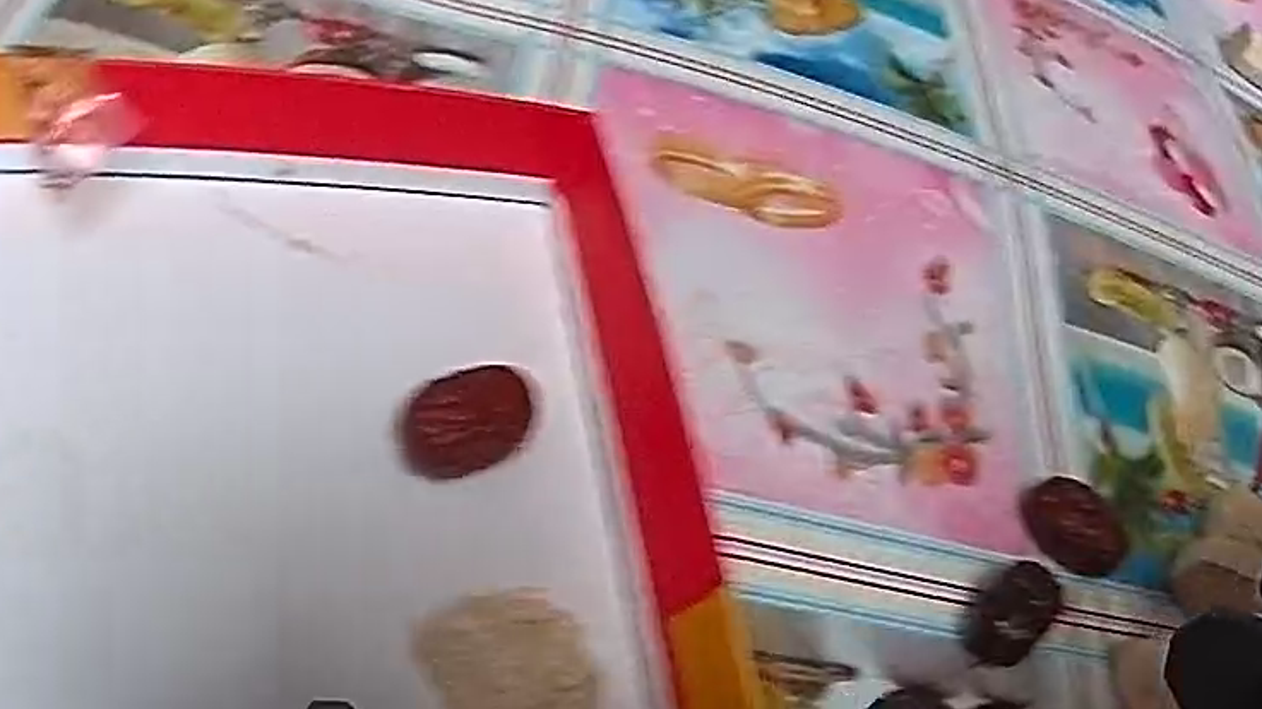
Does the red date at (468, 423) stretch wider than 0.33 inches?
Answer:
Yes
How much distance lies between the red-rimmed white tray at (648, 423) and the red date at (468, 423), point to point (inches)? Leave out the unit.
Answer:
1.4
